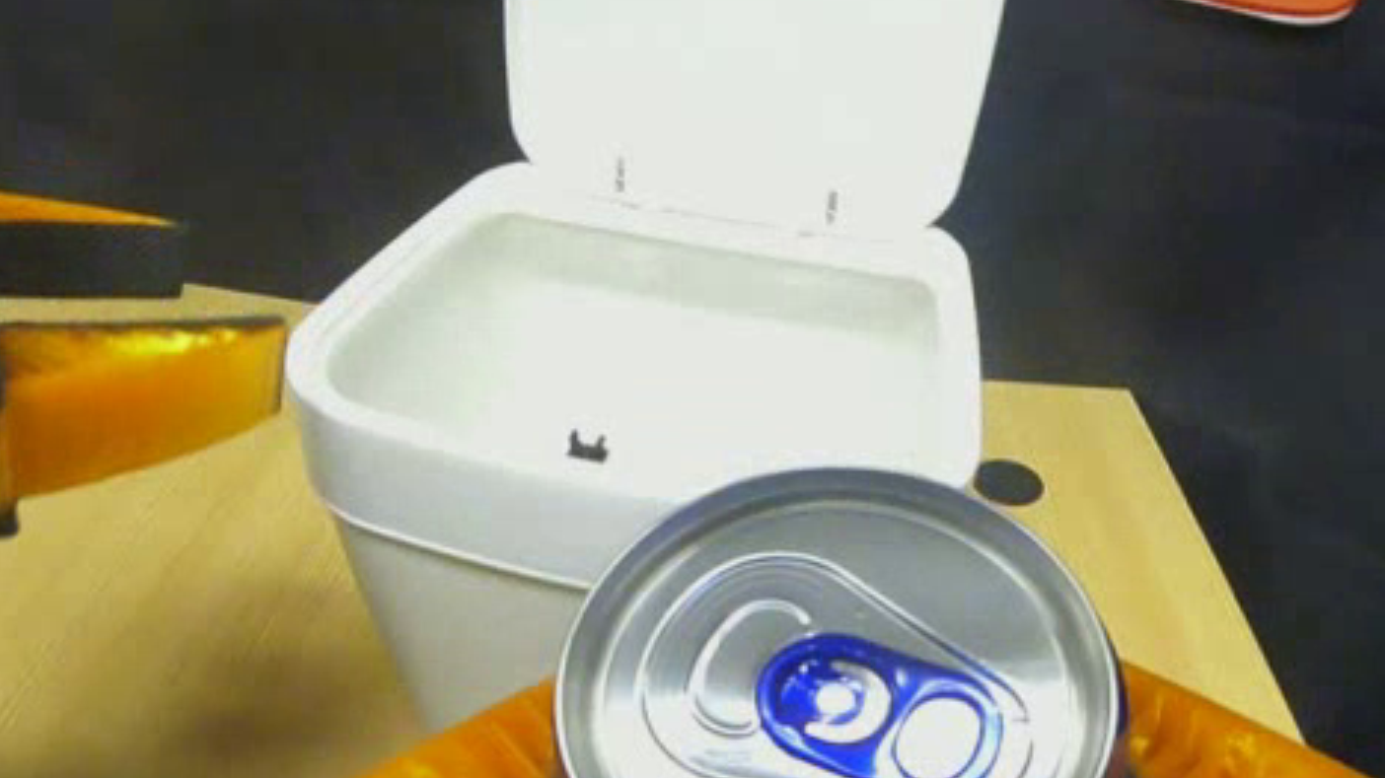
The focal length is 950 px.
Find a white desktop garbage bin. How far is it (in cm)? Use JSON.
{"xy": [658, 320], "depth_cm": 41.6}
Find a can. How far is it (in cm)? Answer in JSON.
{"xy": [841, 684], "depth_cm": 10.3}
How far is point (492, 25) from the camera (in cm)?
54.4
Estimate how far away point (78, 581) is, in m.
0.417
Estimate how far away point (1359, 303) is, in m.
0.633
